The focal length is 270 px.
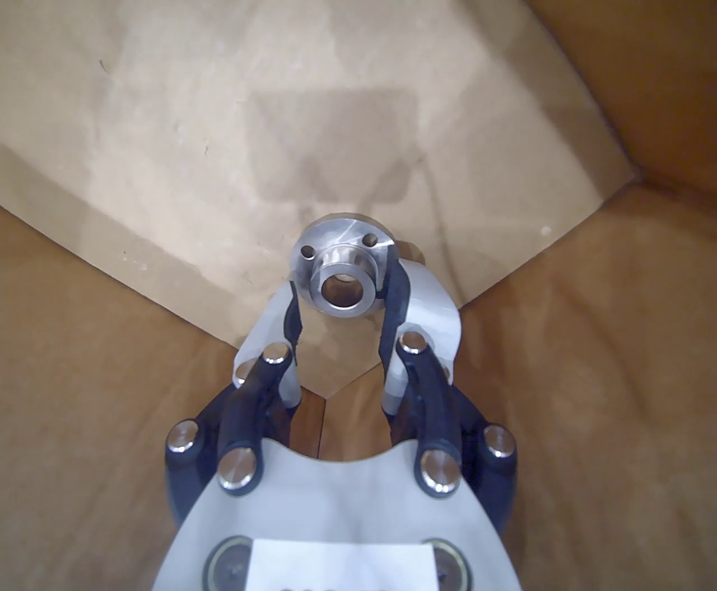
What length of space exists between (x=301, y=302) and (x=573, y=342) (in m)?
0.127

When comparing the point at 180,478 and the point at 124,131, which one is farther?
the point at 124,131

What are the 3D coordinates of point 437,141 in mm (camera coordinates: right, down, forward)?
(36, -56, 102)

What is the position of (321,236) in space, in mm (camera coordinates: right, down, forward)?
(-12, -22, 124)

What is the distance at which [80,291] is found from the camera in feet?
0.468

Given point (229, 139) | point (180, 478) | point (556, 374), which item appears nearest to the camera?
point (180, 478)

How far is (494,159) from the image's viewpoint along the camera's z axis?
10.3cm

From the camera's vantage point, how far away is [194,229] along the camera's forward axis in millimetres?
135

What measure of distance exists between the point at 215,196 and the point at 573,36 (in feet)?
0.484

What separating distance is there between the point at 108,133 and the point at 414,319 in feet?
0.502

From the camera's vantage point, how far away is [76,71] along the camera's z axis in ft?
0.321

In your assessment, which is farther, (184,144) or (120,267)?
(120,267)

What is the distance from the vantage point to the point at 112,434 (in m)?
0.115

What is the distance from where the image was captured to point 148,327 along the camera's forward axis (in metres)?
0.156

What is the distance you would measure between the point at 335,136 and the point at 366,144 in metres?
0.013

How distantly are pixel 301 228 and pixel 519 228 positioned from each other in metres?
0.101

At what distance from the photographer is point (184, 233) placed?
13.7 centimetres

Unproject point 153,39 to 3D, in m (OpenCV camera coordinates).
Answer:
(-0.072, -0.092, 0.091)

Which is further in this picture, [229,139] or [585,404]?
[229,139]

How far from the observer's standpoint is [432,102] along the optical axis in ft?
0.312

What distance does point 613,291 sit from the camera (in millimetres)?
87

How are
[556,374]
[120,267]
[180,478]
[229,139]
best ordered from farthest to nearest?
[120,267] > [229,139] > [556,374] > [180,478]

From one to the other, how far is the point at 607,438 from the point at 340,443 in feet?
0.447
